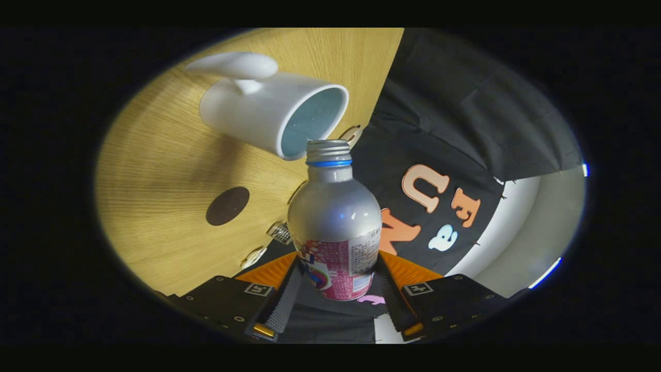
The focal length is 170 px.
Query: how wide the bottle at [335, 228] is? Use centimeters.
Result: 6.2 cm
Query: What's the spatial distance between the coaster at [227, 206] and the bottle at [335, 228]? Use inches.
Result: 10.9 in
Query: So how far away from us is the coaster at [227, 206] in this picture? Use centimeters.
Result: 27.3 cm
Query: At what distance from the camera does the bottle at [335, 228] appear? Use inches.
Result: 3.7 in
